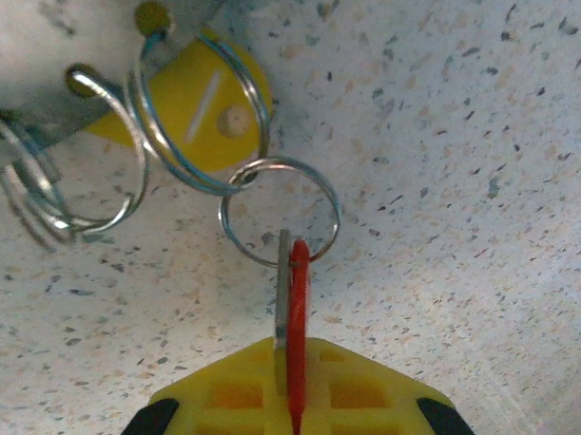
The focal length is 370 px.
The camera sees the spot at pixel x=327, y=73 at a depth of 66 millimetres.
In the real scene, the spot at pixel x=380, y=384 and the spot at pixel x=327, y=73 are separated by 57 millimetres, point to point.
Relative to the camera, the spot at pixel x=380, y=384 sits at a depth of 68 millimetres.
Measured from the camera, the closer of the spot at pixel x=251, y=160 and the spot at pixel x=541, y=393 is the spot at pixel x=251, y=160.
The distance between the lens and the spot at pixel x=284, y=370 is 61 millimetres.
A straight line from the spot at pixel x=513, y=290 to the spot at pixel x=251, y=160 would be 117 millimetres long.
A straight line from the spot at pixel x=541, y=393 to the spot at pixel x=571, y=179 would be 197 millimetres long.
